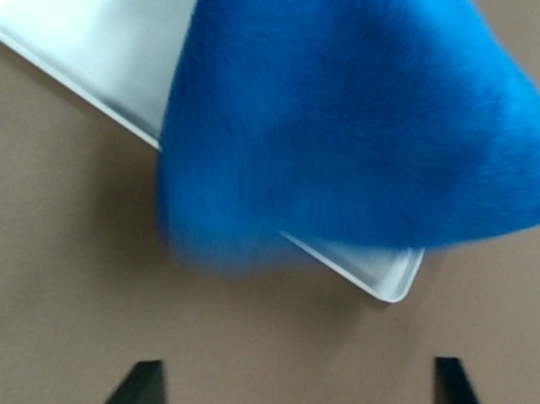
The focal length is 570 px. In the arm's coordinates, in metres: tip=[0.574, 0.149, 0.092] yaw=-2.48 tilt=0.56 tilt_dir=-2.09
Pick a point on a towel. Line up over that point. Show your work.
Towel: pixel (350, 105)
Spot straight below the gripper: (198, 329)
Error right in the image ≈ 0.012 m
Error up in the image ≈ 0.081 m
Image right, in the arm's axes = (cos(yaw), sin(yaw)) = (cos(-2.48), sin(-2.48)) = (-0.789, -0.614)
Image up, in the arm's axes = (-sin(yaw), cos(yaw)) = (0.614, -0.789)
Move = error right × image right + error up × image up = 0.012 × (-0.789, -0.614) + 0.081 × (0.614, -0.789) = (0.040, -0.071) m
Goal = tip + move = (0.574, 0.149) + (0.040, -0.071) = (0.614, 0.078) m
Distance to move = √(0.040² + (-0.071)²) = 0.081 m
Already lined up (within 0.02 m)? 0.081 ≥ 0.02, so no
